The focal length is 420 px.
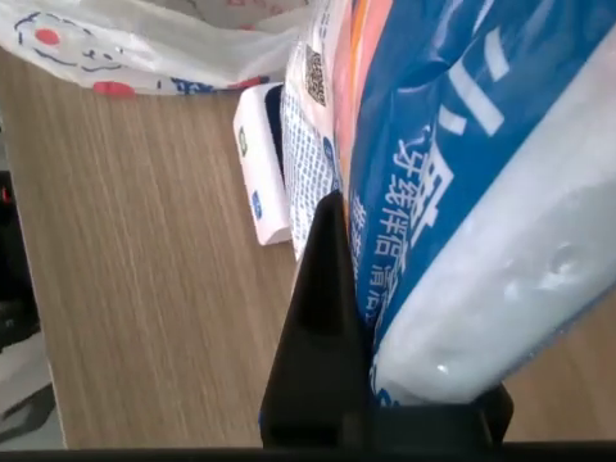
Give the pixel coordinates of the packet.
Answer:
(512, 193)

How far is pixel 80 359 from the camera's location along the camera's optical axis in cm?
24.0

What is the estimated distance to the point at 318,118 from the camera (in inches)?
5.15

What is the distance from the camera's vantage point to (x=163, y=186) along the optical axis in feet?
0.888

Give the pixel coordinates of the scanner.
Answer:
[258, 162]

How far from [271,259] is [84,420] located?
0.139 metres

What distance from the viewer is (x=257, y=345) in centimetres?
26.3

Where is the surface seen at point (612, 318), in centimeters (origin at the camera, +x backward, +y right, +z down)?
(-32.5, 24.2, 7.0)

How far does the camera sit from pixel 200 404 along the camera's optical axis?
249mm

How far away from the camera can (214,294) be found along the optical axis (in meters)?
0.264

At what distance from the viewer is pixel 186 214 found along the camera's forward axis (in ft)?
0.886

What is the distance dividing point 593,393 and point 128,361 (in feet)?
1.078

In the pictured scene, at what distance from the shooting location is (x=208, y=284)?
0.867ft

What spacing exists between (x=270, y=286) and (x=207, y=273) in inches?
1.59

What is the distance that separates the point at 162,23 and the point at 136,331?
0.187 meters

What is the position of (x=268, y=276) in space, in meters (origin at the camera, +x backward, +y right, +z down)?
(-0.274, -0.025, 0.030)
